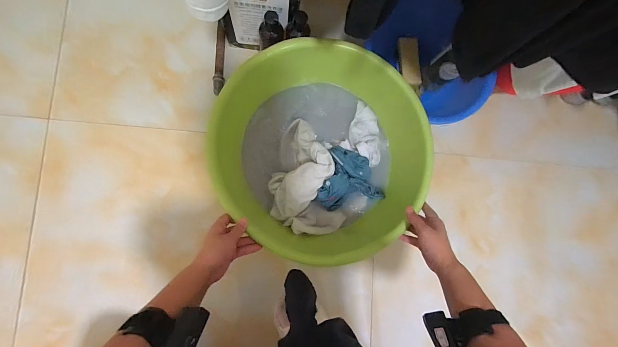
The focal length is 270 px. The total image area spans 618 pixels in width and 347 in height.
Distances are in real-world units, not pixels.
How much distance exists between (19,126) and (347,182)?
2.488ft

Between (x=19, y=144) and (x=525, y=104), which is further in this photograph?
(x=525, y=104)

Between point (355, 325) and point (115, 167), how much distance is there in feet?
2.285

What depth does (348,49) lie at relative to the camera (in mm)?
570

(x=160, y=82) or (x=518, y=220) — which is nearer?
(x=160, y=82)

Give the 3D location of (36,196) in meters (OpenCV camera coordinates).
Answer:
(-0.614, 0.053, 0.606)

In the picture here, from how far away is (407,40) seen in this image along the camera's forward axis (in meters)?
0.735

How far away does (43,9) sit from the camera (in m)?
0.636

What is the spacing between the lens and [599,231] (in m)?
0.800

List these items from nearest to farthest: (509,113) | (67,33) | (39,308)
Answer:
(39,308) → (67,33) → (509,113)

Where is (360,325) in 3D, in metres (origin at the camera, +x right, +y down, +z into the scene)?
(0.129, 0.380, 0.670)

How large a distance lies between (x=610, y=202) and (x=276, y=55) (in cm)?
105.1

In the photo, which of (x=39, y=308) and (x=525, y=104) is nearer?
(x=39, y=308)

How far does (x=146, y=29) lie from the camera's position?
68.7cm

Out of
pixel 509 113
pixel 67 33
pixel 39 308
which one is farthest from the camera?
pixel 509 113

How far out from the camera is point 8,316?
59.9cm

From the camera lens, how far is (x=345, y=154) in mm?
616

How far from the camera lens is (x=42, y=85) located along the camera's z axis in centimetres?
62.0

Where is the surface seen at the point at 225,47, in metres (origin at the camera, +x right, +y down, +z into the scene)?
(-0.213, -0.325, 0.689)

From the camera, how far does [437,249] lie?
470mm

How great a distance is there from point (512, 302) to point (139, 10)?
125.2 centimetres

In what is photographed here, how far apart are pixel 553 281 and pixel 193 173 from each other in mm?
1044

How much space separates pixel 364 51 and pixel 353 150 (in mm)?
221
